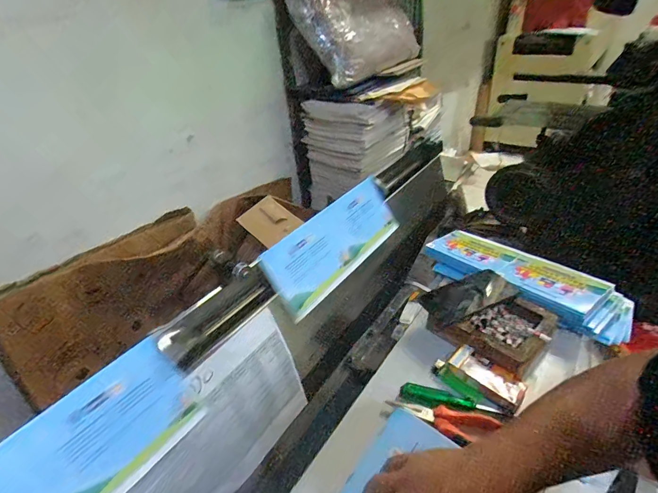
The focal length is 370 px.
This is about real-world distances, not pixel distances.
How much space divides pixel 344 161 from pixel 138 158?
716mm

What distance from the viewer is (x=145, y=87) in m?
1.169

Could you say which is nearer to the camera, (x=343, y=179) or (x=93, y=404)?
(x=93, y=404)

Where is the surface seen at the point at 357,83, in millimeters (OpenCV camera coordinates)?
(83, -477, 1093)

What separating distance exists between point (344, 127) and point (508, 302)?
72.0 cm

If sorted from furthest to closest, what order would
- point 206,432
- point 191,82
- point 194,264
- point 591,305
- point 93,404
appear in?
point 191,82, point 194,264, point 591,305, point 206,432, point 93,404

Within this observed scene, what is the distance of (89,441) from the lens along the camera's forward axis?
1.244ft

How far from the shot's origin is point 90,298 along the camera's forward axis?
85.7 centimetres

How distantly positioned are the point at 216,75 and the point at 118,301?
0.718 m

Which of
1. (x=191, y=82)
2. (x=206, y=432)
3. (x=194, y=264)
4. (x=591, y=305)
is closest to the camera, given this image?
(x=206, y=432)

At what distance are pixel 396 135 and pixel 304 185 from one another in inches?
14.30

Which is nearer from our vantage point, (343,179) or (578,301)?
(578,301)

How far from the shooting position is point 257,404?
1.734 ft

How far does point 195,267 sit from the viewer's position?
3.285 ft

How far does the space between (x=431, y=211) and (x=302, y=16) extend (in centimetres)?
80.6

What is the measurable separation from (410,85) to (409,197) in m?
0.401

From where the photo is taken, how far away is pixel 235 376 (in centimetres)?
49.7

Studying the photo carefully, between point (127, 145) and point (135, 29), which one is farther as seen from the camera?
point (127, 145)

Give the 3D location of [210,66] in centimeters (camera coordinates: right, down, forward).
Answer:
(-35.7, -54.3, 113.0)

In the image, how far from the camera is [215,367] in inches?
18.52

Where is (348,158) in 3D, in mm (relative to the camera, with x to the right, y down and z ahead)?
(62, -277, 1177)

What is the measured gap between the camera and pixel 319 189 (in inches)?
52.68

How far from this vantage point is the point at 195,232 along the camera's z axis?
3.336 feet
